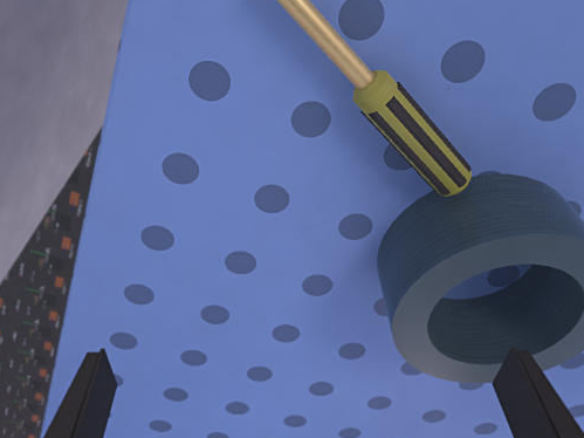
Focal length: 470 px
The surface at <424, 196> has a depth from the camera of 0.254 m.
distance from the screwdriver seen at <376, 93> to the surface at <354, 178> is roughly 0.058 m
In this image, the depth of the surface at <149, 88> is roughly 0.214 m.
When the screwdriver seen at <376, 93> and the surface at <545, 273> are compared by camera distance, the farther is the surface at <545, 273>.
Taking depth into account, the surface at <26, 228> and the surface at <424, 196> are 0.604 m apart.
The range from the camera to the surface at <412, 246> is 0.239 m.
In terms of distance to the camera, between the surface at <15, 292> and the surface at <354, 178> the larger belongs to the surface at <15, 292>.
